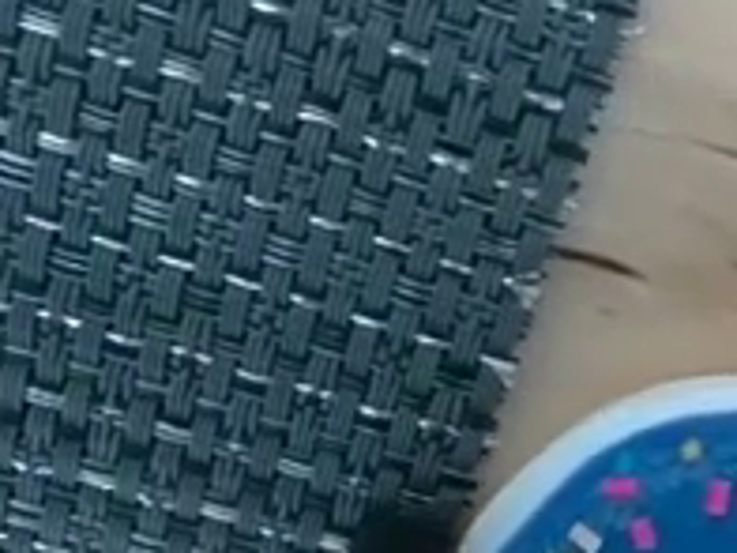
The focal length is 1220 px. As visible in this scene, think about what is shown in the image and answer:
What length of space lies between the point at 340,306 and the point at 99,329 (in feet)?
0.064

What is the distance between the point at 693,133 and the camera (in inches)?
3.68

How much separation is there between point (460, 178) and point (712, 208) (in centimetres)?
2.0

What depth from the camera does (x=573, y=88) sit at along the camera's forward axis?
0.094 meters

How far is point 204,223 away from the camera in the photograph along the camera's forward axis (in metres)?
0.101

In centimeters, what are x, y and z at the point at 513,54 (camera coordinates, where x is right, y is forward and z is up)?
(1.1, 9.4, 1.7)

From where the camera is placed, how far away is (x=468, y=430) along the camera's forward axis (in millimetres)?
104

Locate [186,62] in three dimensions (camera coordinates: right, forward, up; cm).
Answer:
(-1.3, 9.8, 1.6)

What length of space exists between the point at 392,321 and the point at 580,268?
1.6 cm

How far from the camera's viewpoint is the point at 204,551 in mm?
111

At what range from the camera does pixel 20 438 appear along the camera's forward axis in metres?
0.109

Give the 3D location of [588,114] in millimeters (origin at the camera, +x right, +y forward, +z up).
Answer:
(17, 94, 13)

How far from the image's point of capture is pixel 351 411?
10.5 cm

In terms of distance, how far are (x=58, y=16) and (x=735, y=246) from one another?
0.178 ft

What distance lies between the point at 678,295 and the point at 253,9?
0.130 ft

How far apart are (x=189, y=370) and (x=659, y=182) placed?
42 millimetres

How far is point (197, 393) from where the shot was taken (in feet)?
0.348

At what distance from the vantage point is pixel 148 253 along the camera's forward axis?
10.3 centimetres
